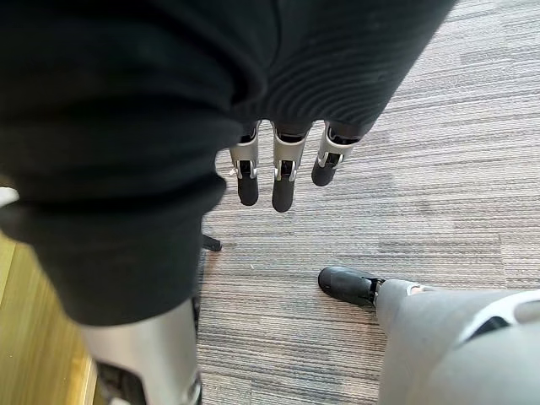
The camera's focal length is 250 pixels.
Measured point to point, the floor at (x=439, y=169) and the spot at (x=293, y=266) are 35.8cm apart.
The floor at (x=439, y=169) has a depth from the camera of 51.3cm.
The distance between the lens and the spot at (x=293, y=266) is 56.0cm.
Going straight from the spot at (x=89, y=306) to the spot at (x=407, y=300) covers 29.0cm.
The distance separating the spot at (x=287, y=294) and the spot at (x=346, y=119) is roughly 51.3cm.
The actual distance between the spot at (x=330, y=127) and the spot at (x=245, y=108) is close to 6.0cm.
The spot at (x=330, y=127) lies at roughly 11.0cm from the camera.
Along the camera's viewing axis, the spot at (x=245, y=108) is 6.1cm out.
